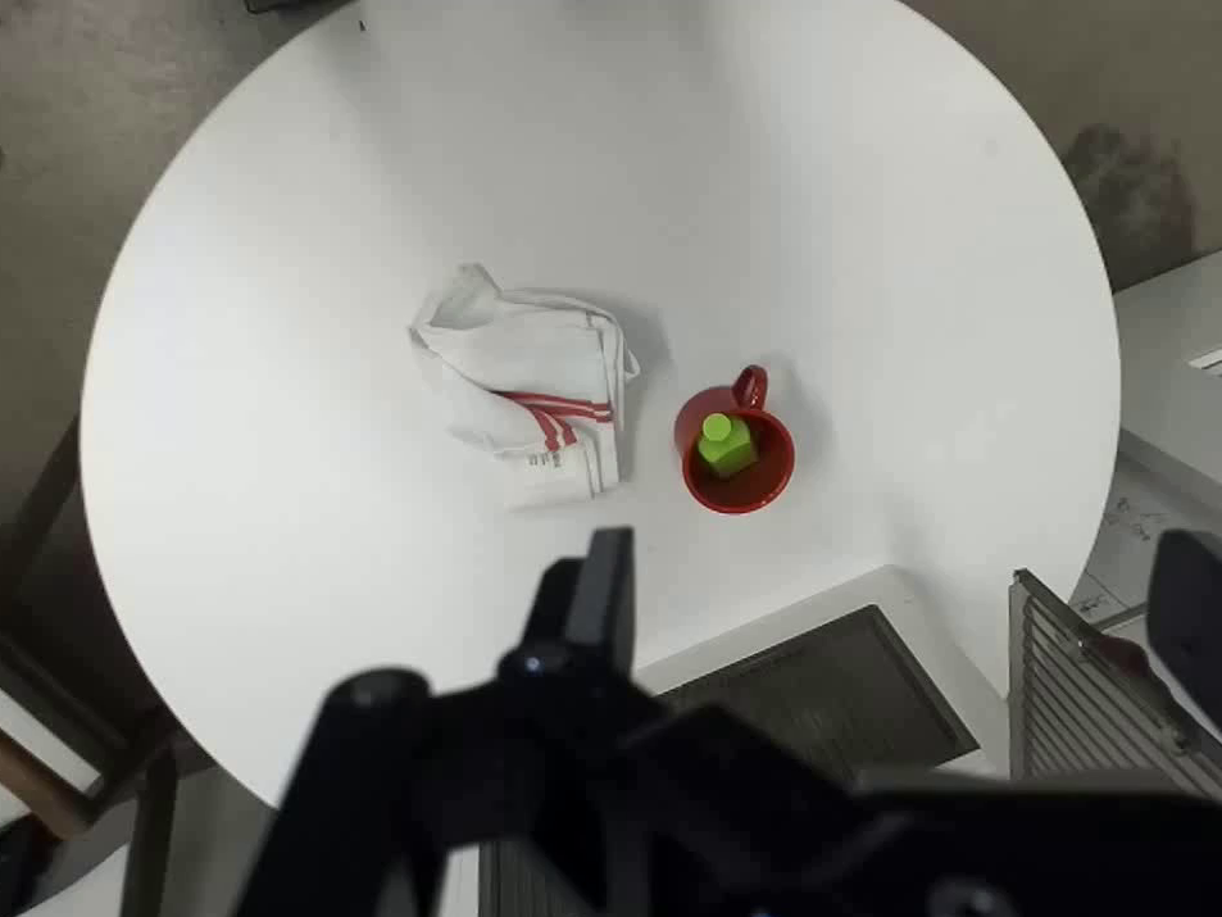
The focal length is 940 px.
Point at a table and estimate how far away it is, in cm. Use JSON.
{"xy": [913, 258], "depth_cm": 76.5}
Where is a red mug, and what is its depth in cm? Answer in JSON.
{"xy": [743, 493], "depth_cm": 82.6}
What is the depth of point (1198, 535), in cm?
15.2
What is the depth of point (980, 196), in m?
0.735
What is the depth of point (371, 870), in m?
0.083
